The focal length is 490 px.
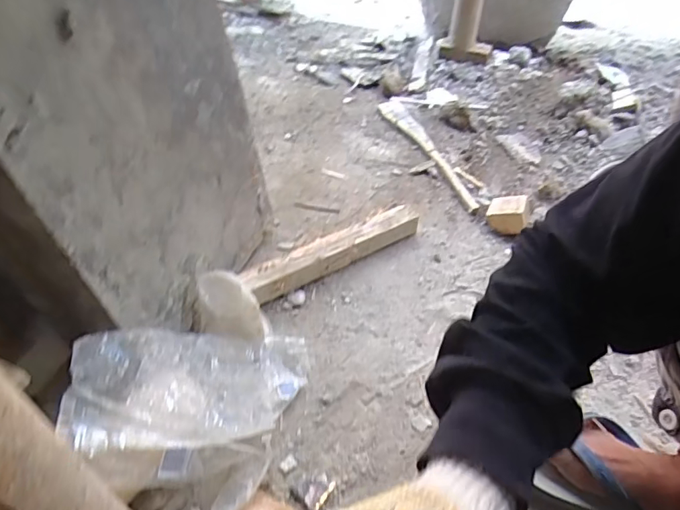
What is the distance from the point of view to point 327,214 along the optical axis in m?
0.820

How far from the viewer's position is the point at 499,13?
4.009ft

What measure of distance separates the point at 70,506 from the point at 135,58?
1.235ft

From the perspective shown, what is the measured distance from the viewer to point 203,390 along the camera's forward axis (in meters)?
0.518

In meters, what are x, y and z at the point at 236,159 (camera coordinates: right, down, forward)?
(-0.131, -0.124, 0.657)

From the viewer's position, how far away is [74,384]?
0.450m

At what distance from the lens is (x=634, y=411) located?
0.564m

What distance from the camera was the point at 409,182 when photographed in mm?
883

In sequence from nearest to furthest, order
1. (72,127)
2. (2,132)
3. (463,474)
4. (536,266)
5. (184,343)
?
(463,474) < (536,266) < (2,132) < (72,127) < (184,343)

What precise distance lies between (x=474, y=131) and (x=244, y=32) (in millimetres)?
733

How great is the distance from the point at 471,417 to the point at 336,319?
39.6 centimetres

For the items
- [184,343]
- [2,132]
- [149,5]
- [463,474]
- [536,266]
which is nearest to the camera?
[463,474]

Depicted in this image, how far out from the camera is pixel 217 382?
0.536 m

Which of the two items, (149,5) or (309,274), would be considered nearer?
(149,5)

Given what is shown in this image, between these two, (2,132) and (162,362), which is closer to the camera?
(2,132)

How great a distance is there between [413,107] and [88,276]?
0.800 meters

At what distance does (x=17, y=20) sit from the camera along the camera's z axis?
0.375 metres

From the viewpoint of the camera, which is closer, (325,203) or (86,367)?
(86,367)

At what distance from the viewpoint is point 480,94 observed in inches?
44.13

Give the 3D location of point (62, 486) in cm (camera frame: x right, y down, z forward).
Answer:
(-13.0, 10.9, 24.8)

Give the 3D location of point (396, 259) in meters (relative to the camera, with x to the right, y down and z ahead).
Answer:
(0.087, 0.006, 0.744)

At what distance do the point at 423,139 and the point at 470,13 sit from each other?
1.521 feet

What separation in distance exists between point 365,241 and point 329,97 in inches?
19.66
